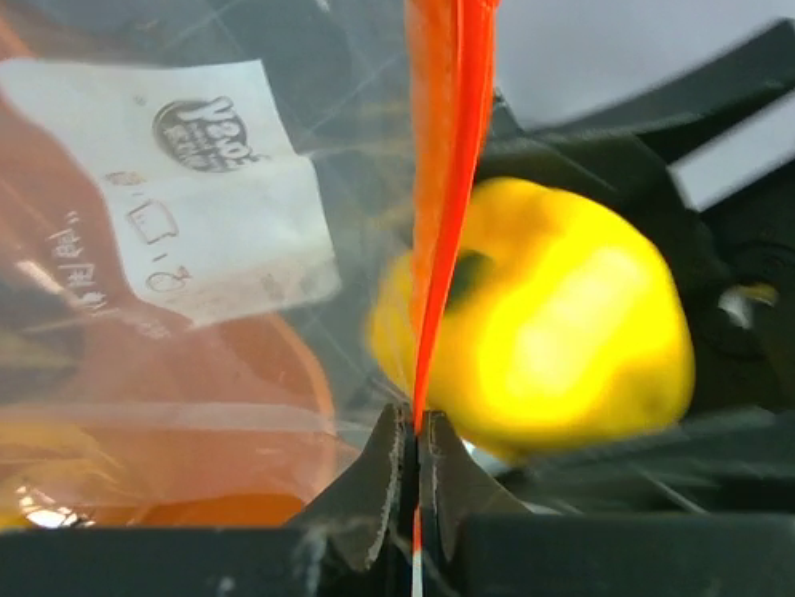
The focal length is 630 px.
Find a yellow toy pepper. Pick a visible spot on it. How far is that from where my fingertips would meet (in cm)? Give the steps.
Where the fingertips would meet: at (416, 413), depth ≈ 14.9 cm
Yellow toy pepper: at (565, 344), depth ≈ 14.7 cm
Forward = object depth - fingertip depth = 14.7 - 14.9 = -0.2 cm
Right of the fingertips ≈ 3.5 cm
Down from the fingertips ≈ -1.6 cm
Distance = sqrt(forward^2 + right^2 + down^2) = sqrt((-0.2)^2 + 3.5^2 + (-1.6)^2) = 3.9 cm
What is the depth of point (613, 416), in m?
0.157
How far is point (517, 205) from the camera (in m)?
0.158
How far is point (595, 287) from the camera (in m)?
0.149
